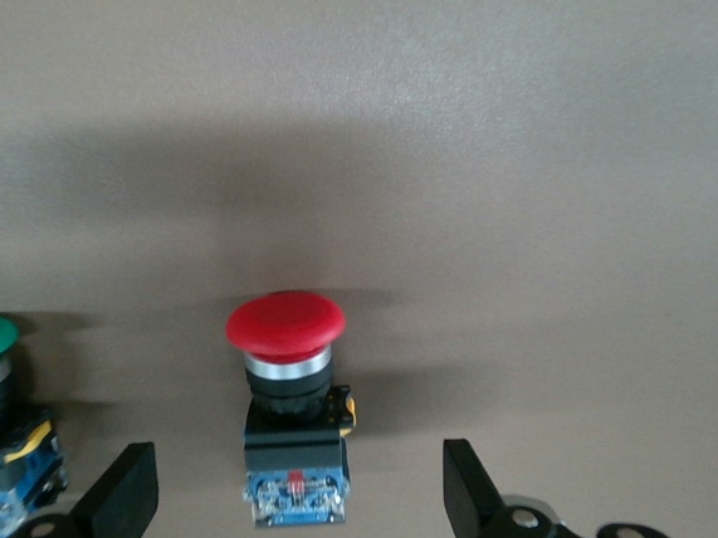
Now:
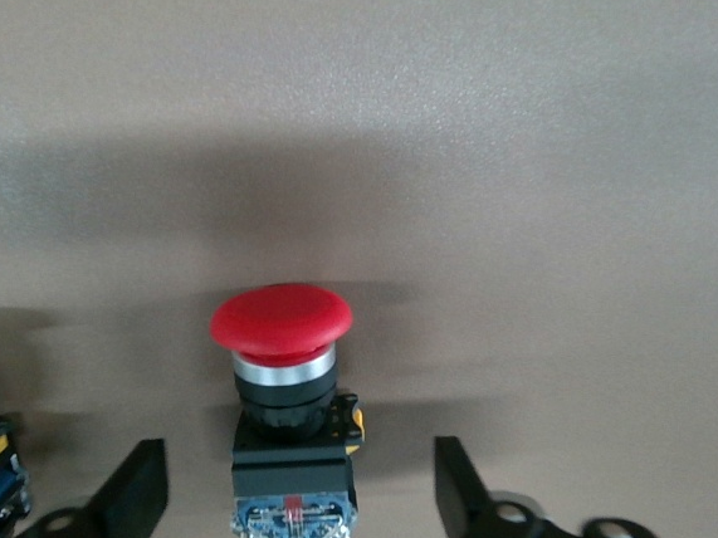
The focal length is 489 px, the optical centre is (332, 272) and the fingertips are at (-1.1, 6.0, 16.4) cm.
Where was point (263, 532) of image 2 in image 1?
[270, 501]
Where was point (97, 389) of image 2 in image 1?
[125, 381]
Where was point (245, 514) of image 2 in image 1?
[255, 486]
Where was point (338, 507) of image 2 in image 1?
[334, 480]
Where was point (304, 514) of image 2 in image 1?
[305, 486]
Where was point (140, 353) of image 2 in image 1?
[163, 350]
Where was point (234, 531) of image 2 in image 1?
[246, 501]
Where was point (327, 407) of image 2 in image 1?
[324, 397]
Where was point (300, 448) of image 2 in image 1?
[301, 431]
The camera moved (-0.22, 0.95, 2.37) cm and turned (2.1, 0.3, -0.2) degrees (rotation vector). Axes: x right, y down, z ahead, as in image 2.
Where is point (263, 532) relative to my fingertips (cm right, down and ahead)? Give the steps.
In image 1: (270, 501)
Lens distortion: small
Without the rotation = (270, 501) rotated by (-2.1, -0.3, 0.2) degrees = (265, 523)
Shift in y = 523 - 532 = -9 px, too small to triangulate
Estimated depth ≈ 14.6 cm
Right of the camera = (x - centre x) * depth / focal length = (263 - 332) * 14.6 / 489 = -2.1 cm
Down from the camera = (y - centre y) * depth / focal length = (532 - 272) * 14.6 / 489 = 7.8 cm
Offset = (right, down, depth) - fingertips = (-2.1, 7.8, 14.6) - (-1.1, 6.0, 16.4) = (-1.0, 1.8, -1.8) cm
Between the fingers? maybe
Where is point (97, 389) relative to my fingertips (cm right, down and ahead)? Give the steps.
In image 1: (125, 381)
Lens distortion: small
Without the rotation = (125, 381) rotated by (-2.1, -0.3, 0.2) degrees = (120, 400)
Shift in x = 120 - 97 = 23 px
Pixels from centre = 120 - 332 = -212 px
Depth = (focal length * move right - pixels from centre * move ahead) / shift = (489 * (-0.22) - (-212) * 2.37) / 23 = (-107.58 - (-502.44)) / 23 = 394.86 / 23 = 17.2 cm
Right of the camera = (x - centre x) * depth / focal length = (97 - 332) * 17.2 / 489 = -8.3 cm
Down from the camera = (y - centre y) * depth / focal length = (389 - 272) * 17.2 / 489 = 4.1 cm
Offset = (right, down, depth) - fingertips = (-8.3, 4.1, 17.2) - (-1.1, 6.0, 16.4) = (-7.2, -1.9, 0.8) cm
Between the fingers? no
